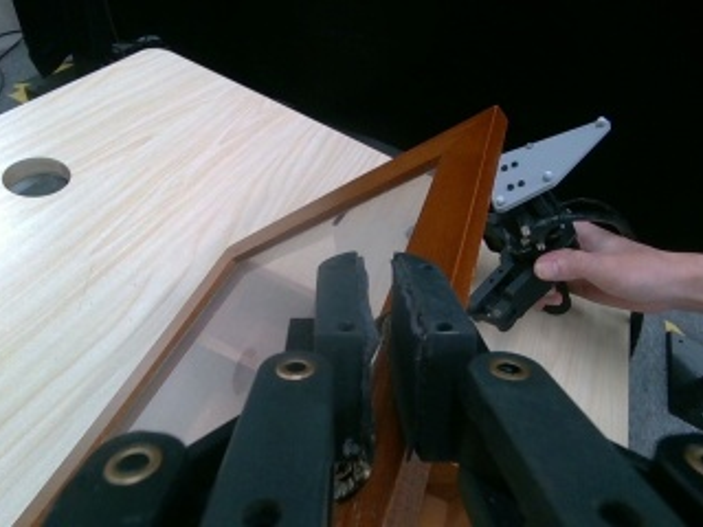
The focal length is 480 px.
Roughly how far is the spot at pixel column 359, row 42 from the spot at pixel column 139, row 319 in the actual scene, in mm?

628 mm.

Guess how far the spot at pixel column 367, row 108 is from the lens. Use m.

0.841 m.

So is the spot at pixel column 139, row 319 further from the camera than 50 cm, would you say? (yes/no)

No.

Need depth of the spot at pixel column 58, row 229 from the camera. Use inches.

14.0 in.

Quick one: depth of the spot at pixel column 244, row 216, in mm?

420 mm.

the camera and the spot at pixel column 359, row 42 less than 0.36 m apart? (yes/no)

No.

